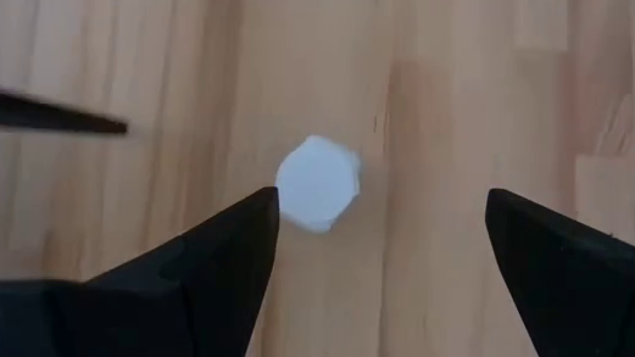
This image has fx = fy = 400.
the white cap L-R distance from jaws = left by 2.9 centimetres
